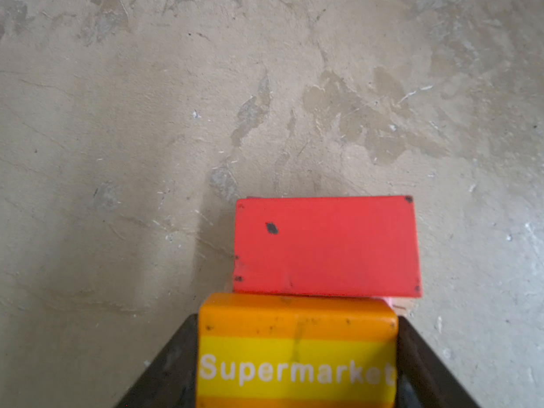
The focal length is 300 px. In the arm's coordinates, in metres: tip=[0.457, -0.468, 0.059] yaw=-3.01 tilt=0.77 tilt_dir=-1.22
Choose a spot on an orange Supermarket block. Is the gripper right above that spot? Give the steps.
Orange Supermarket block: pixel (297, 358)
Spot straight below the gripper: (294, 337)
Offset right in the picture ≈ 0.003 m
Offset up in the picture ≈ -0.002 m
Picture right, in the arm's axes = (cos(yaw), sin(yaw)) = (cos(-3.01), sin(-3.01)) = (-0.991, -0.131)
Picture up, in the arm's axes = (-sin(yaw), cos(yaw)) = (0.131, -0.991)
Move = offset right × picture right + offset up × picture up = 0.003 × (-0.991, -0.131) + (-0.002) × (0.131, -0.991) = (-0.003, 0.002) m
Goal = tip + move = (0.457, -0.468) + (-0.003, 0.002) = (0.454, -0.466) m
Distance to move = √((-0.003)² + 0.002²) = 0.004 m
Lined up (within 0.02 m)? 0.004 < 0.02, so yes
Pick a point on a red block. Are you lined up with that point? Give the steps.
Red block: pixel (325, 246)
Spot straight below the gripper: (294, 337)
Offset right in the picture ≈ 0.012 m
Offset up in the picture ≈ 0.027 m
Picture right, in the arm's axes = (cos(yaw), sin(yaw)) = (cos(-3.01), sin(-3.01)) = (-0.991, -0.131)
Picture up, in the arm's axes = (-sin(yaw), cos(yaw)) = (0.131, -0.991)
Move = offset right × picture right + offset up × picture up = 0.012 × (-0.991, -0.131) + 0.027 × (0.131, -0.991) = (-0.008, -0.028) m
Goal = tip + move = (0.457, -0.468) + (-0.008, -0.028) = (0.449, -0.496) m
Distance to move = √((-0.008)² + (-0.028)²) = 0.029 m
Lined up (within 0.02 m)? 0.029 ≥ 0.02, so no
